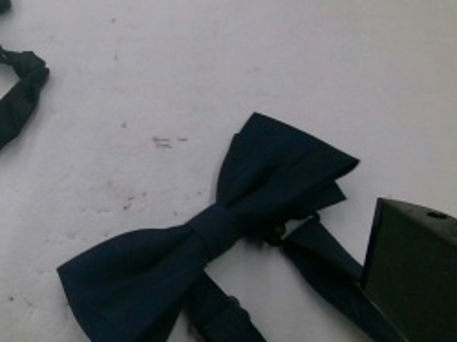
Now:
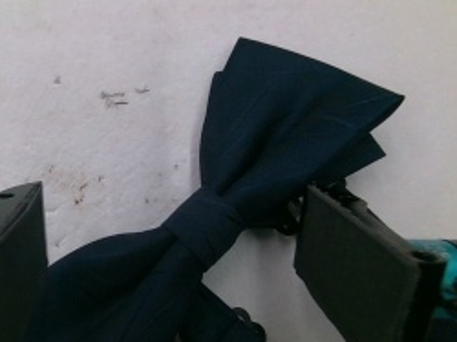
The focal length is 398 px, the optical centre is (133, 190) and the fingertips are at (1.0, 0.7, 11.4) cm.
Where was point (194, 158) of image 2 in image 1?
[213, 188]
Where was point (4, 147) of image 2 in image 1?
[79, 164]
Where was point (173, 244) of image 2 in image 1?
[190, 235]
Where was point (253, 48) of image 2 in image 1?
[262, 120]
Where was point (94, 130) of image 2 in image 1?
[144, 161]
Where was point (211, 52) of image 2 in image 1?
[233, 120]
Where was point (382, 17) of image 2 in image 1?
[358, 112]
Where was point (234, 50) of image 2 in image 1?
[249, 120]
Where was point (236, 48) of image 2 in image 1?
[251, 119]
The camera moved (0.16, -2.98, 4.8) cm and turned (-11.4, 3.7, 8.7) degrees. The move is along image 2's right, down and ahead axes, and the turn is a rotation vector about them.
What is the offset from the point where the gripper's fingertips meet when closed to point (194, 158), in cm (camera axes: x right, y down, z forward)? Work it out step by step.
Match in image 1: (213, 188)
Lens distortion: small
Without the rotation = (213, 188) rotated by (11.4, -3.7, -8.7) degrees = (181, 98)
Disparity in y = 98 - 158 = -60 px
Pixels from centre = 98 - 190 = -92 px
Depth = (focal length × move down - pixels from centre × move ahead) / disparity = (398 × (-2.98) - (-92) × 4.8) / (-60) = (-1186.04 - (-441.6)) / (-60) = -744.44 / (-60) = 12.4 cm
Right of the camera = (x - centre x) × depth / focal length = (194 - 133) × 12.4 / 398 = 1.9 cm
Down from the camera = (y - centre y) × depth / focal length = (158 - 190) × 12.4 / 398 = -1.0 cm
From the fingertips = (right, down, depth) - fingertips = (1.9, -1.0, 12.4) - (1.0, 0.7, 11.4) = (0.9, -1.7, 1.0) cm
Between the fingers? no
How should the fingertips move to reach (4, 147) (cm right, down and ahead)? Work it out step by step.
Match in image 1: (79, 164)
Lens distortion: small
Without the rotation = (79, 164) rotated by (11.4, -3.7, -8.7) degrees = (41, 93)
Disparity in y = 93 - 147 = -54 px
Pixels from centre = 93 - 190 = -97 px
Depth = (focal length × move down - pixels from centre × move ahead) / disparity = (398 × (-2.98) - (-97) × 4.8) / (-54) = (-1186.04 - (-465.6)) / (-54) = -720.44 / (-54) = 13.3 cm
Right of the camera = (x - centre x) × depth / focal length = (4 - 133) × 13.3 / 398 = -4.3 cm
Down from the camera = (y - centre y) × depth / focal length = (147 - 190) × 13.3 / 398 = -1.4 cm
From the fingertips = (right, down, depth) - fingertips = (-4.3, -1.4, 13.3) - (1.0, 0.7, 11.4) = (-5.3, -2.1, 1.9) cm
Between the fingers? no
